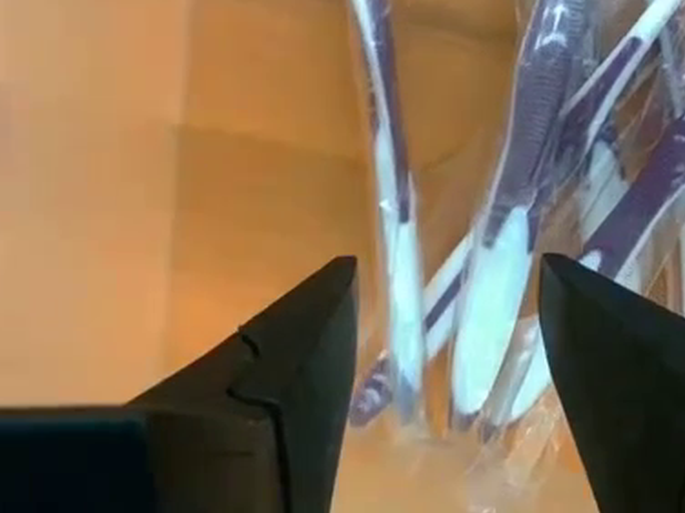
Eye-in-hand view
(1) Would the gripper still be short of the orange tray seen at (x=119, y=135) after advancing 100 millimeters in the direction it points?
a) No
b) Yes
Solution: a) No
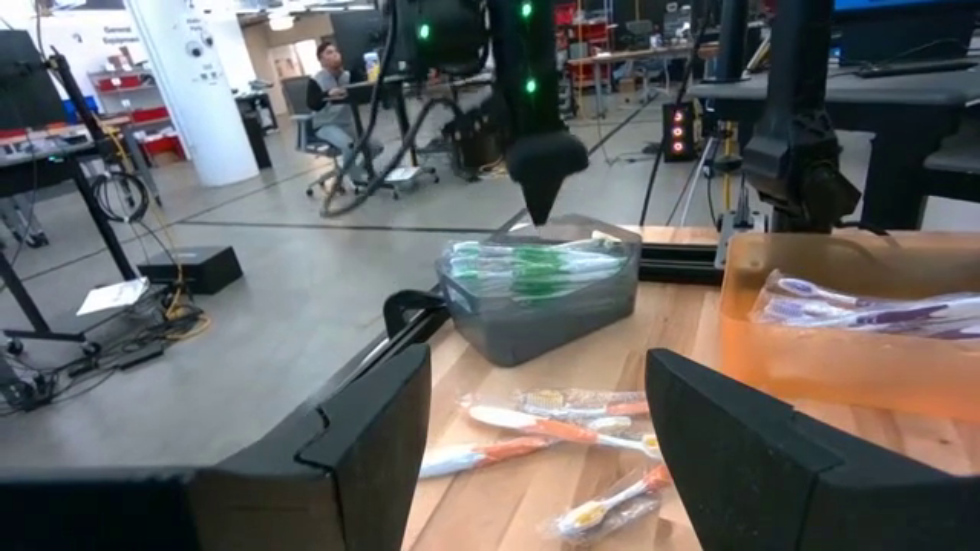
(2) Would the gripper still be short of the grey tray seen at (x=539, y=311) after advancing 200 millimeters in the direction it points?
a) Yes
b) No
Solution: a) Yes
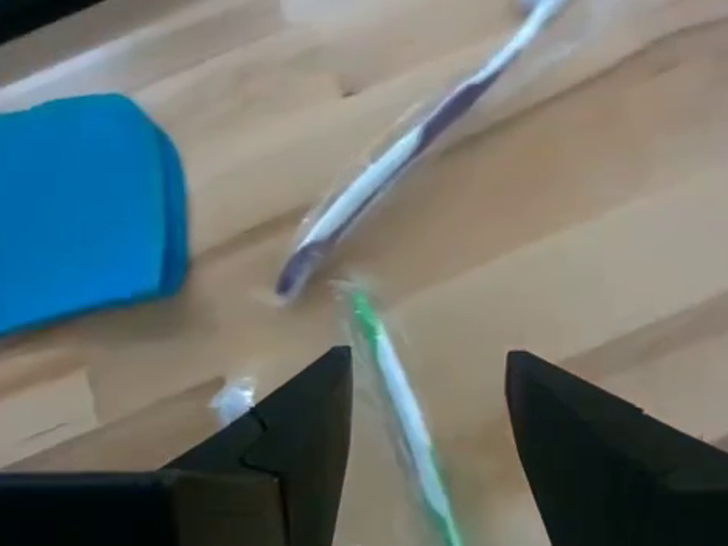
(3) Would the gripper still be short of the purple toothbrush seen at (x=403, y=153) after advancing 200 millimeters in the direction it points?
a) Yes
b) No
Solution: b) No
